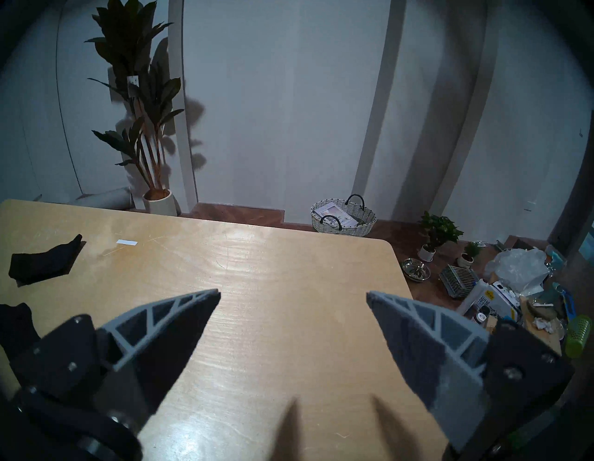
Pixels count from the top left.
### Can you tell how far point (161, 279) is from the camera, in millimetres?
~345 mm.

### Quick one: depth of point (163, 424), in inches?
~7.6 in.

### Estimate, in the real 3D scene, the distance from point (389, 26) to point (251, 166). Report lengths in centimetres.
~138.3 cm.

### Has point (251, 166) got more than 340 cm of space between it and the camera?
No.

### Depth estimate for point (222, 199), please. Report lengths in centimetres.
~199.0 cm.

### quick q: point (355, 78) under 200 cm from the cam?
Yes.

